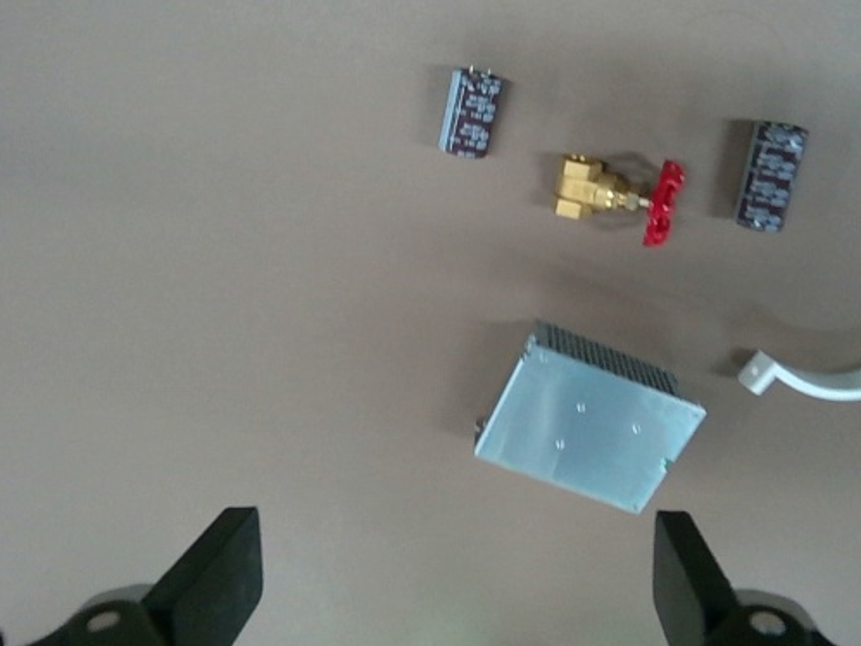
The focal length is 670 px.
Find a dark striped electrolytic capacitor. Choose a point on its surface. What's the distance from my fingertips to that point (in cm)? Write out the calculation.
Where the fingertips would meet: pixel (457, 547), depth ≈ 16.4 cm
Dark striped electrolytic capacitor: pixel (779, 144), depth ≈ 38.4 cm
Ahead = object depth − fingertip depth = 38.4 − 16.4 = 22.0 cm
Right of the fingertips ≈ 17.2 cm
Down from the fingertips ≈ -14.9 cm
Total distance = √(ahead² + right² + down²) = √(22.0² + 17.2² + (-14.9)²) = 31.7 cm
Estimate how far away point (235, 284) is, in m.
0.457
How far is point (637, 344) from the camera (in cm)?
47.0
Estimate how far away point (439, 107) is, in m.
0.406
